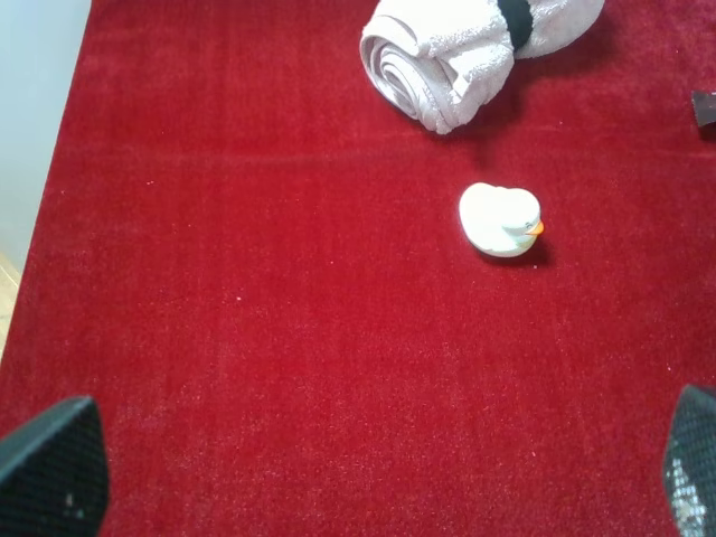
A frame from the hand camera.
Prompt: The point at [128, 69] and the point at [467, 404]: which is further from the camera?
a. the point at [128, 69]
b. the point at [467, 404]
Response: a. the point at [128, 69]

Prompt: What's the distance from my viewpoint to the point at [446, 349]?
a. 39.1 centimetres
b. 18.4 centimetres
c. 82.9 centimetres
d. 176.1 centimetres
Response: a. 39.1 centimetres

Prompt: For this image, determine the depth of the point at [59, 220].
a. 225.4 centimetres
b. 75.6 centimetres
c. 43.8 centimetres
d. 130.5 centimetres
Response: c. 43.8 centimetres

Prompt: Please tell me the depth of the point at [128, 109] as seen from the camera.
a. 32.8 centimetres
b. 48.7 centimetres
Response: b. 48.7 centimetres

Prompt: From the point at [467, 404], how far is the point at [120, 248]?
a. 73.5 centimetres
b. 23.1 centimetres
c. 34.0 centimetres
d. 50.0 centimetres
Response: b. 23.1 centimetres

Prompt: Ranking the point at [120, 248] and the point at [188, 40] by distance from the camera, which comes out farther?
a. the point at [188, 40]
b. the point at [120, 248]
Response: a. the point at [188, 40]

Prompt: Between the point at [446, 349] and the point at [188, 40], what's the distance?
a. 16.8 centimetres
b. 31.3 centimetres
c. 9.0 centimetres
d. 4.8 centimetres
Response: b. 31.3 centimetres

